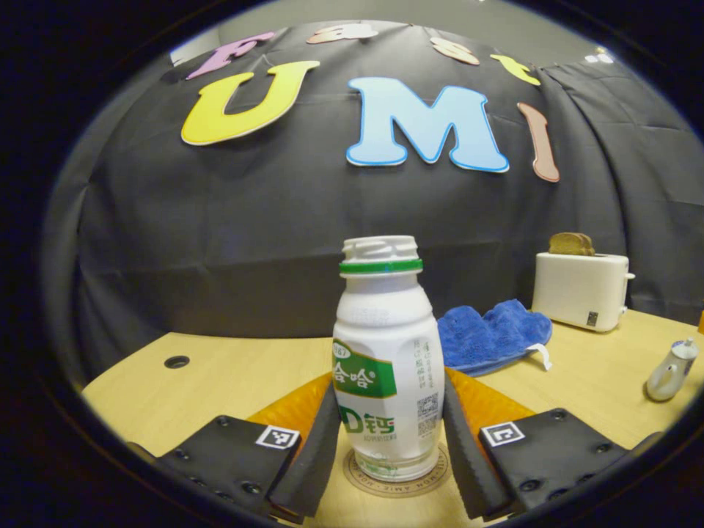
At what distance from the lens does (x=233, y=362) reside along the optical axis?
1.150 feet

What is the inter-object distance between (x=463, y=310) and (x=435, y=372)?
1.130 ft

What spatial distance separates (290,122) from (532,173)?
0.63 m

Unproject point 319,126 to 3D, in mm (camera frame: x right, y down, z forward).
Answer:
(-80, -327, 414)

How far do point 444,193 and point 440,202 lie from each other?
26mm

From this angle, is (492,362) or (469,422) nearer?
(469,422)

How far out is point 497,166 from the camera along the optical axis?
44.7 centimetres

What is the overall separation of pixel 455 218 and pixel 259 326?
0.49m

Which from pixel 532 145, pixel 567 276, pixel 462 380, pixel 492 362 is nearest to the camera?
pixel 462 380

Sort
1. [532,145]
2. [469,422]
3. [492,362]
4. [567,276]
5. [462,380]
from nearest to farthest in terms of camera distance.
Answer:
1. [469,422]
2. [462,380]
3. [492,362]
4. [567,276]
5. [532,145]

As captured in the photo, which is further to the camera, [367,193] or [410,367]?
[367,193]

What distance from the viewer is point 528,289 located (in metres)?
0.48

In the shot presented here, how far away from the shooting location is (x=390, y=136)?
0.42 metres

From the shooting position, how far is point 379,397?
8.9cm

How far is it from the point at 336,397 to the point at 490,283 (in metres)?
0.49

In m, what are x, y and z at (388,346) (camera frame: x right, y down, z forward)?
(0.014, 0.039, 0.090)

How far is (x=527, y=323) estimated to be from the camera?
1.073ft

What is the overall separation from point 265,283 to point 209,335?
0.732 ft

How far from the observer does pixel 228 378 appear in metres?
0.29

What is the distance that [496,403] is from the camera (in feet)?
0.25

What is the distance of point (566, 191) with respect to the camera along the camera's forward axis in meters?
0.47

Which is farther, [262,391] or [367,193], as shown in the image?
[367,193]

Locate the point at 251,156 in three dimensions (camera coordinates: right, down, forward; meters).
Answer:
(-0.218, -0.251, 0.410)
